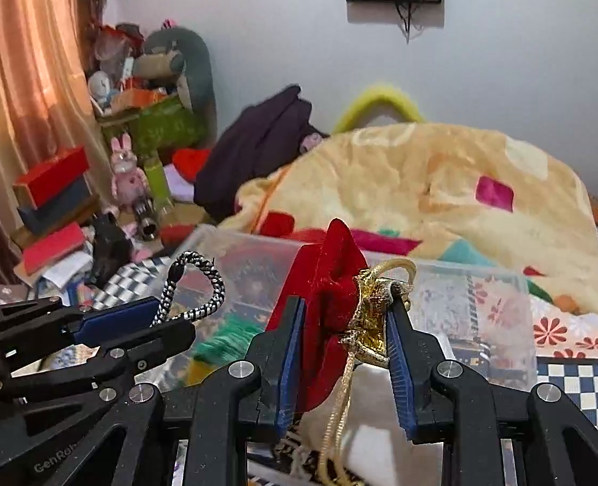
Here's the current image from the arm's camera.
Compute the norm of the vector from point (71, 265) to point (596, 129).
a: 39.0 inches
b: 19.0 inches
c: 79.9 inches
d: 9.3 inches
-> c
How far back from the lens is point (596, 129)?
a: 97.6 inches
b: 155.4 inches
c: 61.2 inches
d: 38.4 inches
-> d
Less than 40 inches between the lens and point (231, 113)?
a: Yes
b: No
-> b
